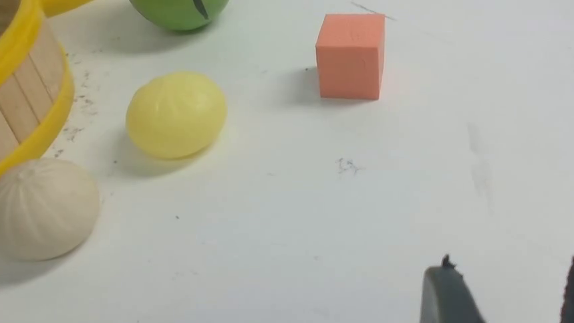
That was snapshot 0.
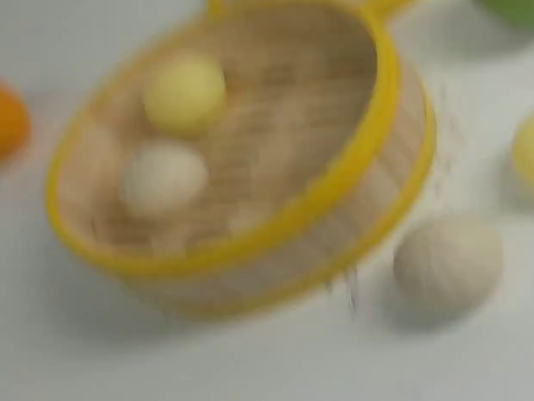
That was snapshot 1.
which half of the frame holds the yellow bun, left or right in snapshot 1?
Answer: left
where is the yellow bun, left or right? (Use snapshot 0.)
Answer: left
